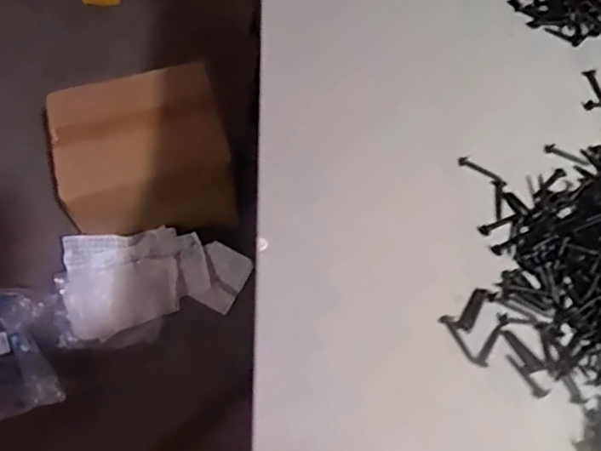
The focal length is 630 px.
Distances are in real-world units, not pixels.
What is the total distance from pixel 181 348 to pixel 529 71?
36.25 inches

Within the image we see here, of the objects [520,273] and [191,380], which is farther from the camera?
[191,380]

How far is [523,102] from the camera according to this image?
47.7 cm

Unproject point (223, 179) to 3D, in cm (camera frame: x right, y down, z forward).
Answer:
(-14.8, -8.7, 121.1)

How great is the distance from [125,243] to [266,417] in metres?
0.980

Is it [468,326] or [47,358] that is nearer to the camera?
[468,326]

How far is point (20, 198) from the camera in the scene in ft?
4.613

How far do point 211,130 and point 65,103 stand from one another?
296 mm

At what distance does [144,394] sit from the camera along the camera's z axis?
46.99 inches

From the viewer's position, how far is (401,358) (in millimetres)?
392

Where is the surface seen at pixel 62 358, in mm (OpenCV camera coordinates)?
(-449, 252, 1193)

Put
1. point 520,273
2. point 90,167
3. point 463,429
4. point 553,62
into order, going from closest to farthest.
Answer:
point 463,429 → point 520,273 → point 553,62 → point 90,167

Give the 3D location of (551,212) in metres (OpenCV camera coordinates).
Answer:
(0.171, -0.009, 0.430)

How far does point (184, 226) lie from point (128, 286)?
164 mm

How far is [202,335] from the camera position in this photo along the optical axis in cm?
124.4

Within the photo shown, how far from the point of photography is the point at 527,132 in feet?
1.520

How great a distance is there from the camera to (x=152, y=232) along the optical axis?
1.295 metres

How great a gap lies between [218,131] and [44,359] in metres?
0.540

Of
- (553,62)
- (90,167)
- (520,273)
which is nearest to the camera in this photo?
(520,273)

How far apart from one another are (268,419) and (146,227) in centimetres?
96.7

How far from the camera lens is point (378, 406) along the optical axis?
37.7 cm

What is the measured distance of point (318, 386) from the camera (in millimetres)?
384

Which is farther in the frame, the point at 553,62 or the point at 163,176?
the point at 163,176
